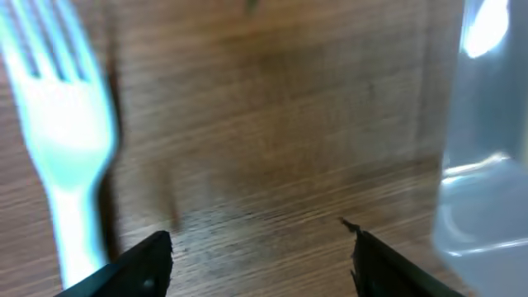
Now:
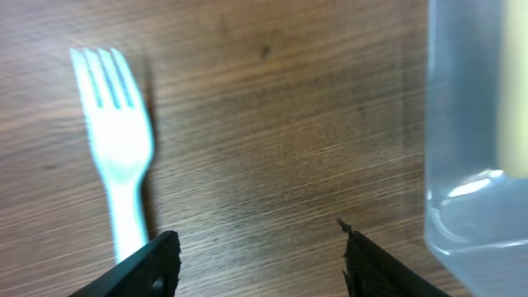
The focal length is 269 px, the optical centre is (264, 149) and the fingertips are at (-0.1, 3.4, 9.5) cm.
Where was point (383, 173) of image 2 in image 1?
[390, 167]
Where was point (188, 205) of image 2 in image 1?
[148, 210]
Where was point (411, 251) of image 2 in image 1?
[414, 252]
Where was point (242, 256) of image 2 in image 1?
[220, 267]
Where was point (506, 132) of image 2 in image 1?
out of view
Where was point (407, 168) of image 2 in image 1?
[419, 161]
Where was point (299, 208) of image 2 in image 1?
[290, 209]
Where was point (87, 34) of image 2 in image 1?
out of view
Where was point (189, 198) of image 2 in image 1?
[152, 200]
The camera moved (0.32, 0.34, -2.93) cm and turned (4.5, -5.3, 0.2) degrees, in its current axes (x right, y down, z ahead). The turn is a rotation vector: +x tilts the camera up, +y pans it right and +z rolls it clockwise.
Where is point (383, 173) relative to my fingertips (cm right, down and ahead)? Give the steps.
Same point in image 1: (390, 167)
Lens distortion: small
With the camera's turn undone = (390, 167) rotated by (-4.5, 5.3, -0.2) degrees = (423, 189)
Shift in x = 423 - 383 = 40 px
Pixels from centre = 423 - 264 = 159 px
Depth = (focal length · move right - pixels from centre · move ahead) / shift = (269 · 0.32 - 159 · (-2.93)) / 40 = (86.08 - (-465.87)) / 40 = 551.95 / 40 = 13.8 cm
Right of the camera = (x - centre x) · depth / focal length = (383 - 264) · 13.8 / 269 = 6.1 cm
Down from the camera = (y - centre y) · depth / focal length = (173 - 149) · 13.8 / 269 = 1.2 cm
Offset = (right, down, depth) - fingertips = (6.1, 1.2, 13.8) - (-0.1, 3.4, 9.5) = (6.2, -2.2, 4.3) cm
Between the fingers? no
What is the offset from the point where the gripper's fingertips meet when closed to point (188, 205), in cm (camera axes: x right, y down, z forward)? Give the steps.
Same point in image 1: (148, 210)
Lens distortion: small
With the camera's turn undone = (148, 210) rotated by (-4.5, 5.3, -0.2) degrees = (175, 230)
Shift in y = 230 - 205 = 25 px
Pixels from centre = 230 - 149 = 81 px
Depth = (focal length · move down - pixels from centre · move ahead) / shift = (269 · 0.34 - 81 · (-2.93)) / 25 = (91.46 - (-237.33)) / 25 = 328.79 / 25 = 13.2 cm
Right of the camera = (x - centre x) · depth / focal length = (188 - 264) · 13.2 / 269 = -3.7 cm
Down from the camera = (y - centre y) · depth / focal length = (205 - 149) · 13.2 / 269 = 2.7 cm
Offset = (right, down, depth) - fingertips = (-3.7, 2.7, 13.2) - (-0.1, 3.4, 9.5) = (-3.6, -0.7, 3.7) cm
Between the fingers? no
